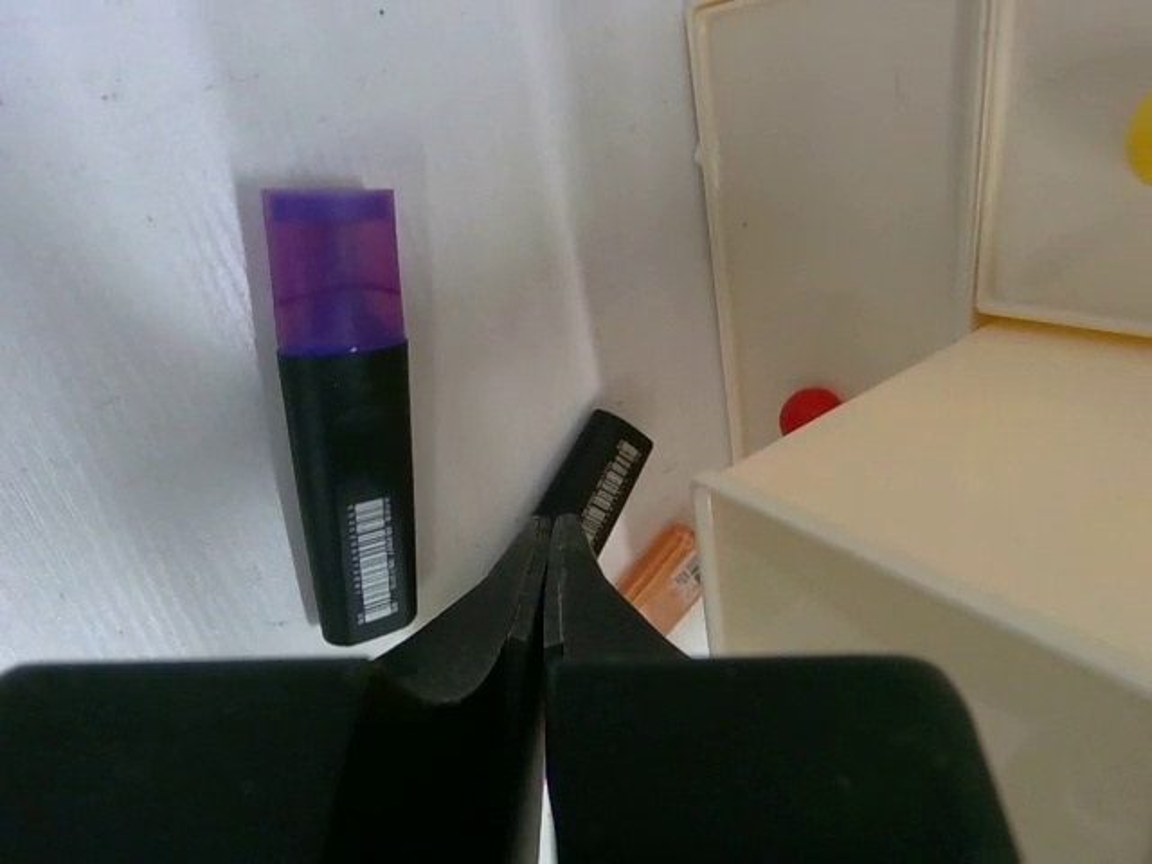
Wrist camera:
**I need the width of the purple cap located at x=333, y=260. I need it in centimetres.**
Approx. 2.5 centimetres

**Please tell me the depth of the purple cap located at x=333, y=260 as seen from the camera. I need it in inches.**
Approx. 5.6 inches

